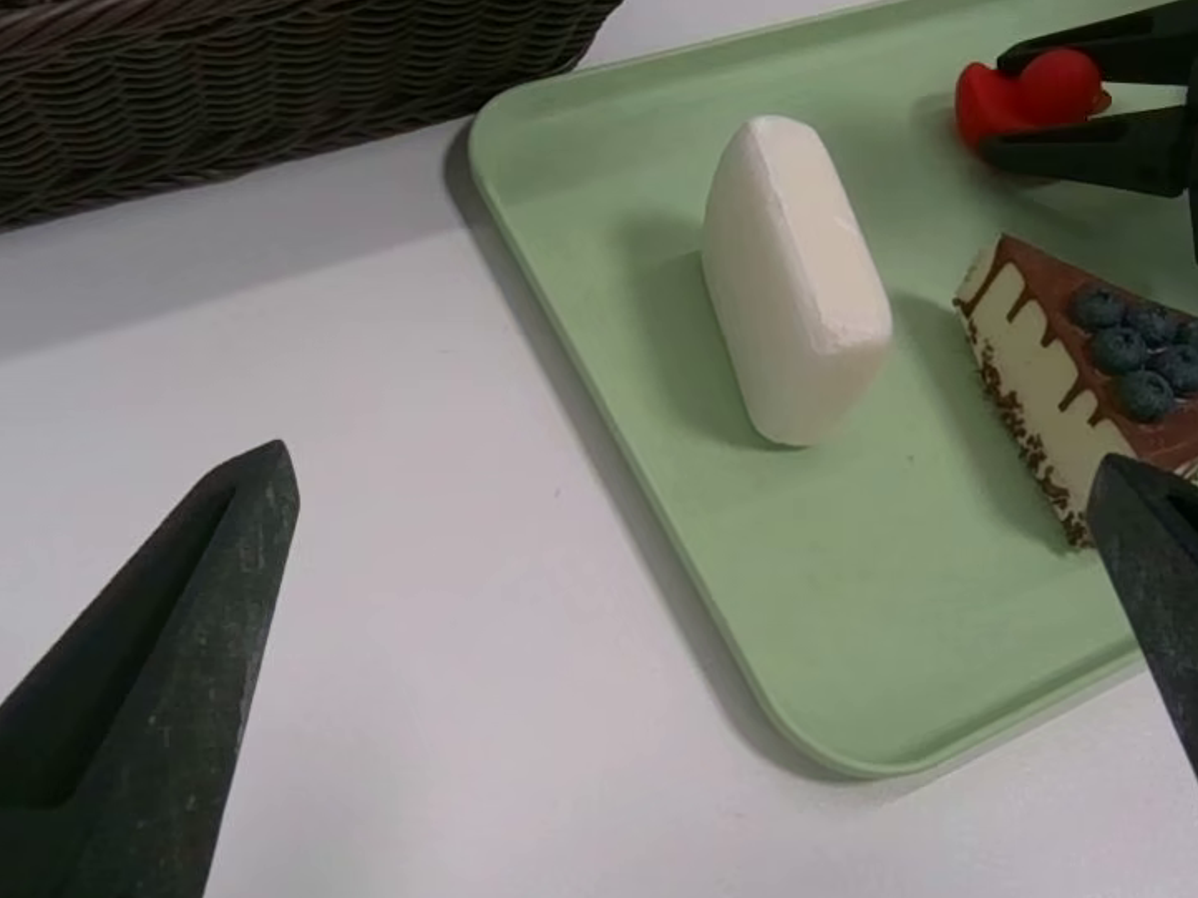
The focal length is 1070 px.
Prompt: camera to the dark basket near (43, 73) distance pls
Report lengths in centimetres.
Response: 27.4 centimetres

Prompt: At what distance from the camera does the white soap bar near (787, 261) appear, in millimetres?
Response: 297 millimetres

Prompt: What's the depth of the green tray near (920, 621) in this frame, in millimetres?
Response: 313 millimetres

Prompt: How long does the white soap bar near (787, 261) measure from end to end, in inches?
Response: 3.6 inches

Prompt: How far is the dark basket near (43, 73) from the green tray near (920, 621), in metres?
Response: 0.281 metres

